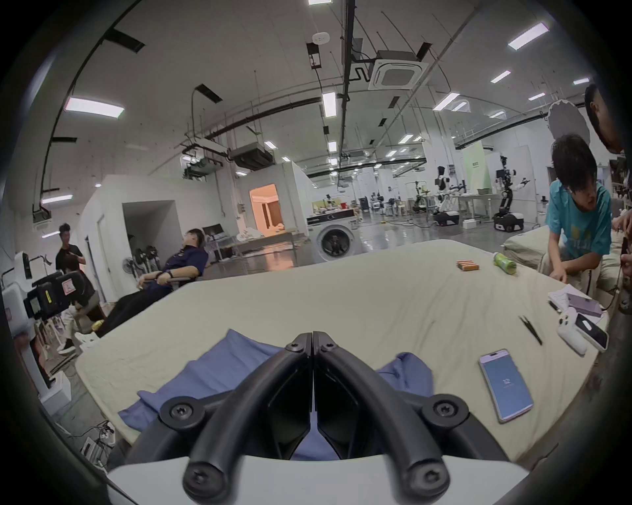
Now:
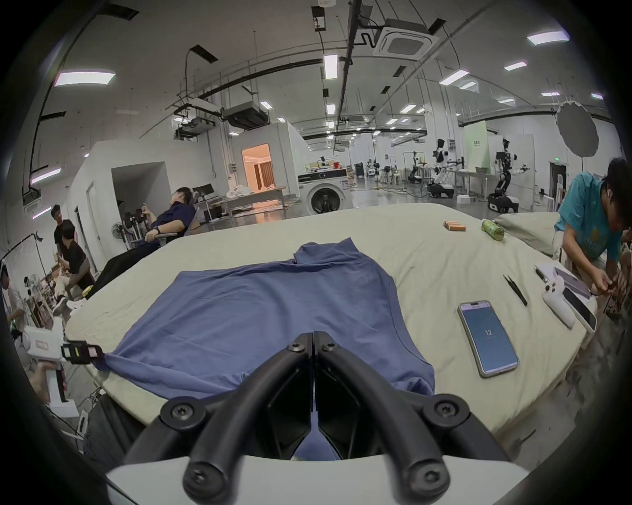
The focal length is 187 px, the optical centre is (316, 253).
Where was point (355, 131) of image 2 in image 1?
[357, 166]
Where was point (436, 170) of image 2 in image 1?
[440, 197]
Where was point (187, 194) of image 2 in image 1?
[199, 236]
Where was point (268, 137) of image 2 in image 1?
[274, 177]
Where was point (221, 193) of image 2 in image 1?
[230, 233]
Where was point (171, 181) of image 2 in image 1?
[181, 219]
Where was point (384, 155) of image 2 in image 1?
[387, 187]
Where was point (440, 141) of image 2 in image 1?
[441, 168]
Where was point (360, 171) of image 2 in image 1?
[365, 205]
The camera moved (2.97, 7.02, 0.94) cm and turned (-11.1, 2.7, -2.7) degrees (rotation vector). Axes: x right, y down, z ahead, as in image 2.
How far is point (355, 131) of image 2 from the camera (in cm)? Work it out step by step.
In image 1: (357, 166)
Lens distortion: too large to triangulate
Depth by eye ≈ 677.0 cm
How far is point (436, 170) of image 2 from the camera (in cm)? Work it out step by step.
In image 1: (440, 197)
Lens distortion: too large to triangulate
Depth by eye ≈ 393.7 cm
